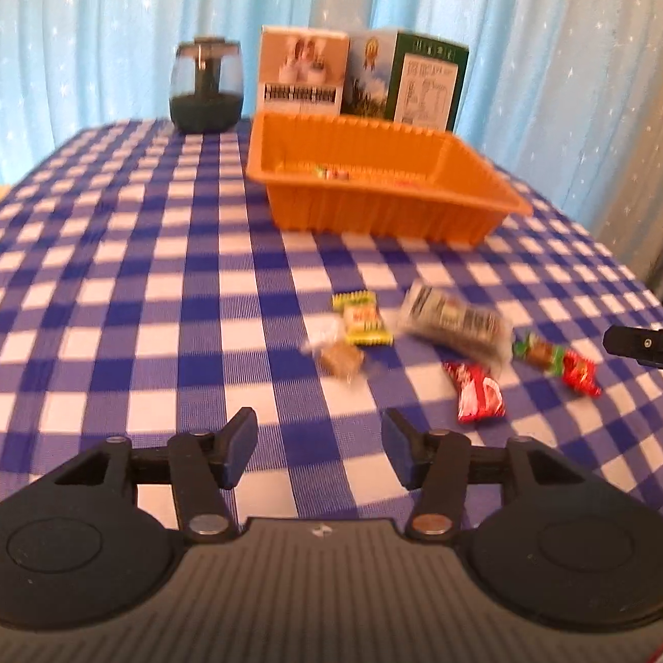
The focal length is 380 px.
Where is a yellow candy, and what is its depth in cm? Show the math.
Location: (364, 322)
Edge pixels: (342, 327), (379, 312)
Span in the image = √((379 − 342)² + (327 − 312)²) = 40 px
Physical span ≈ 2.8 cm
Depth = focal length × physical span / span in the image = 380 × 2.8 / 40 = 26.6 cm
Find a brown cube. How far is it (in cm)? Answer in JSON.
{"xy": [341, 360], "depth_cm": 22.8}
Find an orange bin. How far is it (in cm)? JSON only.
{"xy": [382, 204], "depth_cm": 32.2}
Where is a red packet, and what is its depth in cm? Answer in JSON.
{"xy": [479, 396], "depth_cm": 21.4}
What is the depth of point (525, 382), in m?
0.244
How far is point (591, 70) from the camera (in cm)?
61.8
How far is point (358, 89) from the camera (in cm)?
54.1
